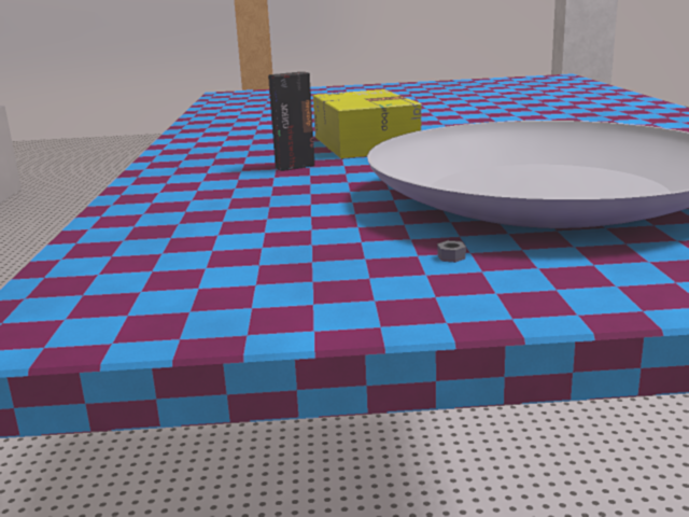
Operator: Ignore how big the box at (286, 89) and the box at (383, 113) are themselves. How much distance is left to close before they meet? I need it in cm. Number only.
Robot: 2.8
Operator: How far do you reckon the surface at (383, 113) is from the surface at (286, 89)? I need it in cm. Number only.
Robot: 9.0
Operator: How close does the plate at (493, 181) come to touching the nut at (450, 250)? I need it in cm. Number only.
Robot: 2.1
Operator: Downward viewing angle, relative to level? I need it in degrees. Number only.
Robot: 20
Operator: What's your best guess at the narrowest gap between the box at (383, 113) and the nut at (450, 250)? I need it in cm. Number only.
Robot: 24.5
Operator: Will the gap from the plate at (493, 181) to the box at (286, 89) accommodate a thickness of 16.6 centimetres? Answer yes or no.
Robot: no
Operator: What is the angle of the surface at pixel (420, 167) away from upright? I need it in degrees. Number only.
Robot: 63
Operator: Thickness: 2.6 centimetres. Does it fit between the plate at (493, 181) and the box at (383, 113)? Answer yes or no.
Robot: yes
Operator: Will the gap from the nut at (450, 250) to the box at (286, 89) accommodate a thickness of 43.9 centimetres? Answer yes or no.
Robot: no
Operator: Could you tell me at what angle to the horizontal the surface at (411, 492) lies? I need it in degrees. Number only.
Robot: 0
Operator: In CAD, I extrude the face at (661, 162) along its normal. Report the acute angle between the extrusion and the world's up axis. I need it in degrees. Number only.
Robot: 28
